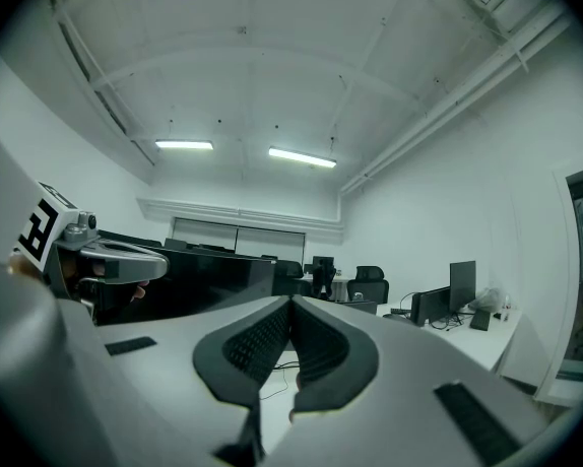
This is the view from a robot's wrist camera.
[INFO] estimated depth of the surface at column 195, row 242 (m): 3.71
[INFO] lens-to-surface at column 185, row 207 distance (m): 3.31
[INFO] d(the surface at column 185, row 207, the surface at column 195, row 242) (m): 0.95
